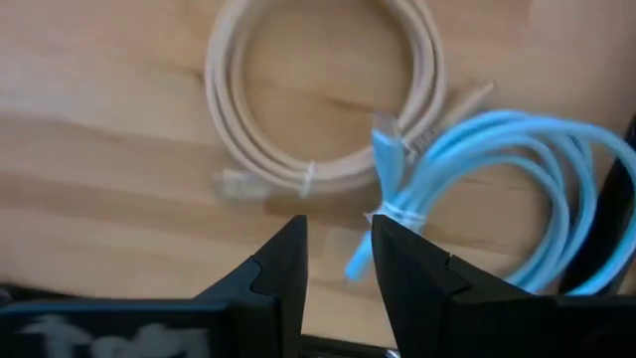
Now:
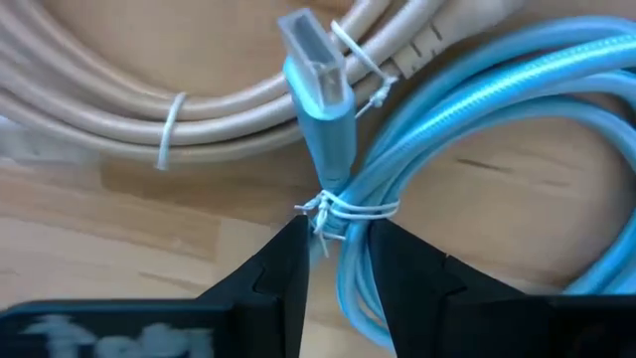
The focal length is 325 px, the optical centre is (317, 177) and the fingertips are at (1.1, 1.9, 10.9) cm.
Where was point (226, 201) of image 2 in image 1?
[332, 218]
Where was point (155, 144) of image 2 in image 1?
[301, 183]
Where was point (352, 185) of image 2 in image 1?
[400, 195]
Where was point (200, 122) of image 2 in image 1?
[324, 171]
